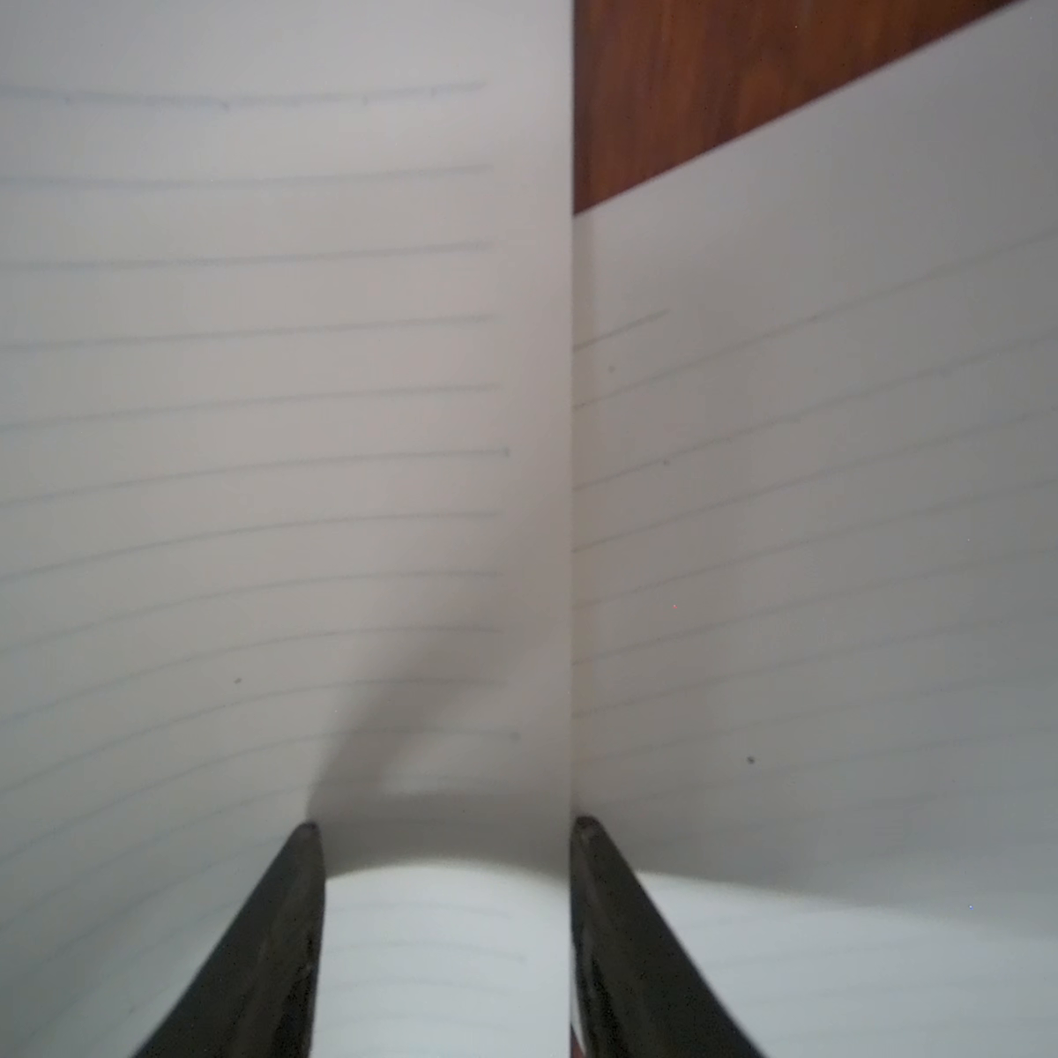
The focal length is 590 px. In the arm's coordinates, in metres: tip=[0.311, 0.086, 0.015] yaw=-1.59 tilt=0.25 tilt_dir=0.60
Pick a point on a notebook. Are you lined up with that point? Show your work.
Notebook: pixel (153, 531)
Spot straight below the gripper: (464, 845)
Offset right in the image ~ -0.043 m
Offset up in the image ~ 0.051 m
Image right, in the arm's axes = (cos(yaw), sin(yaw)) = (cos(-1.59), sin(-1.59)) = (-0.019, -1.000)
Image up, in the arm's axes = (-sin(yaw), cos(yaw)) = (1.000, -0.019)
Move = offset right * image right + offset up * image up = -0.043 * (-0.019, -1.000) + 0.051 * (1.000, -0.019) = (0.052, 0.042) m
Target = tip + move = (0.311, 0.086) + (0.052, 0.042) = (0.363, 0.128) m
Distance to move = sqrt(0.052**2 + 0.042**2) = 0.067 m
Lined up (within 0.02 m)? 0.067 >= 0.02, so no
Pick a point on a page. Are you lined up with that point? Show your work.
Page: pixel (952, 328)
Spot straight below the gripper: (464, 845)
Offset right in the image ~ 0.058 m
Offset up in the image ~ 0.077 m
Image right, in the arm's axes = (cos(yaw), sin(yaw)) = (cos(-1.59), sin(-1.59)) = (-0.019, -1.000)
Image up, in the arm's axes = (-sin(yaw), cos(yaw)) = (1.000, -0.019)
Move = offset right * image right + offset up * image up = 0.058 * (-0.019, -1.000) + 0.077 * (1.000, -0.019) = (0.076, -0.059) m
Target = tip + move = (0.311, 0.086) + (0.076, -0.059) = (0.387, 0.027) m
Distance to move = sqrt(0.076**2 + (-0.059)**2) = 0.096 m
Lined up (within 0.02 m)? 0.096 >= 0.02, so no
